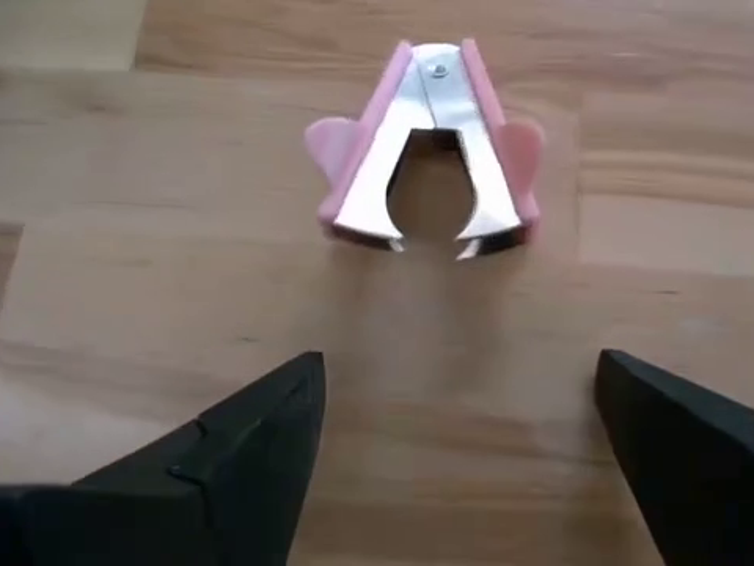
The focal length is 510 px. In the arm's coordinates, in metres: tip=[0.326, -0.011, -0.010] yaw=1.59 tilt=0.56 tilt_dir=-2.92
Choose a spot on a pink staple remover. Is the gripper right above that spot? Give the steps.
Pink staple remover: at (434, 95)
Spot straight below the gripper: (473, 372)
Gap right in the image ~ -0.008 m
Gap up in the image ~ 0.061 m
Image right, in the arm's axes = (cos(yaw), sin(yaw)) = (cos(1.59), sin(1.59)) = (-0.019, 1.000)
Image up, in the arm's axes = (-sin(yaw), cos(yaw)) = (-1.000, -0.019)
Move = gap right * image right + gap up * image up = -0.008 * (-0.019, 1.000) + 0.061 * (-1.000, -0.019) = (-0.061, -0.009) m
New position = tip + move = (0.326, -0.011) + (-0.061, -0.009) = (0.265, -0.020) m
Length of the move = sqrt((-0.061)**2 + (-0.009)**2) = 0.062 m
Lined up (within 0.02 m)? 0.062 >= 0.02, so no
